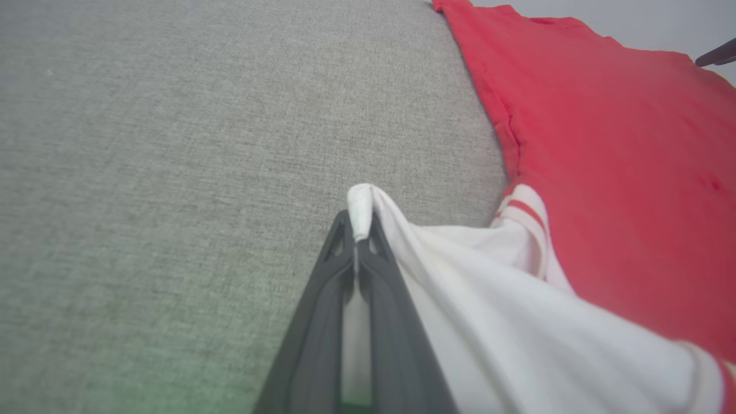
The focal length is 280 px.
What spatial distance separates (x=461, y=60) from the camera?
0.625ft

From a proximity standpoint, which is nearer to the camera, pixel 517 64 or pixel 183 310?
pixel 183 310

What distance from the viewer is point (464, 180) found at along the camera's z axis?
12.4 cm

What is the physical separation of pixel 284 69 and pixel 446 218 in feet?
0.382

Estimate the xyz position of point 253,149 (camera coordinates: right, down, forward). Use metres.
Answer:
(-0.046, -0.020, 0.117)

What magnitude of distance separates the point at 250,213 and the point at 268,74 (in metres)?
0.085

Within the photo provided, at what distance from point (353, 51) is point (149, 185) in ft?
0.440

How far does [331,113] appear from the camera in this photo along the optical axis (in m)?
0.136

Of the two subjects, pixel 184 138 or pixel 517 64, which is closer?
pixel 184 138

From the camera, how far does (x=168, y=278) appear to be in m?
0.087

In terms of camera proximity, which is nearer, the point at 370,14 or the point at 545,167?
the point at 545,167

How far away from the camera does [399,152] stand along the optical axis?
128mm

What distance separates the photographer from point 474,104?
0.520 feet

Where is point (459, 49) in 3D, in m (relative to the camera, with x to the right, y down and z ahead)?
(0.069, -0.108, 0.201)

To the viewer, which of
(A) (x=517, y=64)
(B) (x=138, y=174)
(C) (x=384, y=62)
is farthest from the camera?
(A) (x=517, y=64)

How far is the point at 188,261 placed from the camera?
0.295 feet

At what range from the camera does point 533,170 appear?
5.03 inches

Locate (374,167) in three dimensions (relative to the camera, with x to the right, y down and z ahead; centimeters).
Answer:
(0.4, -1.3, 12.0)

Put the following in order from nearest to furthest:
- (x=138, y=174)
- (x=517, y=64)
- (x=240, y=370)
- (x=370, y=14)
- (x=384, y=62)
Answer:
(x=240, y=370) → (x=138, y=174) → (x=384, y=62) → (x=517, y=64) → (x=370, y=14)

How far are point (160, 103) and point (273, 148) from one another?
0.195ft

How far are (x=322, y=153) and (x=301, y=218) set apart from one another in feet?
0.107

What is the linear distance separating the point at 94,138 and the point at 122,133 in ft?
0.035

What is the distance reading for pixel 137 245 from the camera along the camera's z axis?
9.0 cm
